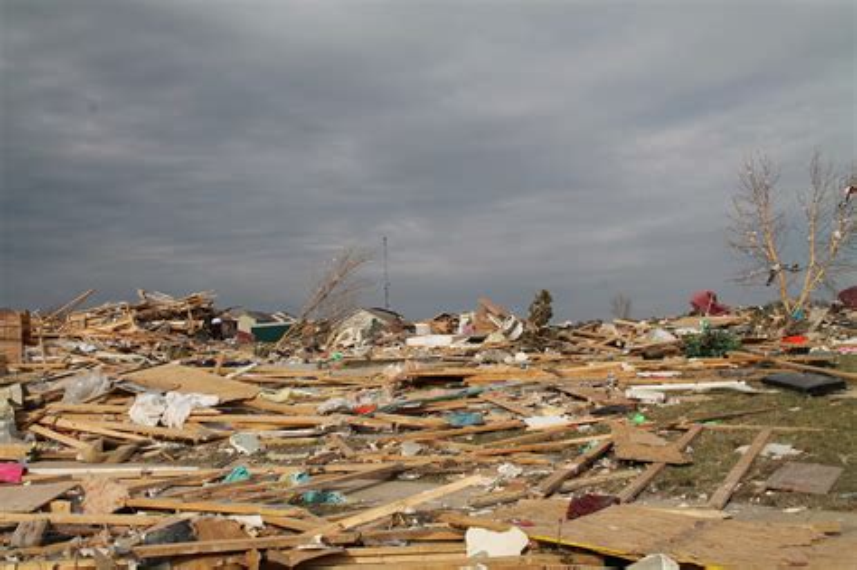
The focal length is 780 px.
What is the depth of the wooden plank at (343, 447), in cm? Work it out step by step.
Endpoints: (329, 434), (353, 456)
Physical size ≈ 41.3 cm
Apparent size = √((353 − 329)² + (456 − 434)²) = 33 px
Depth = focal length × physical size ÷ apparent size = 780 × 41.3 ÷ 33 = 976.2 cm
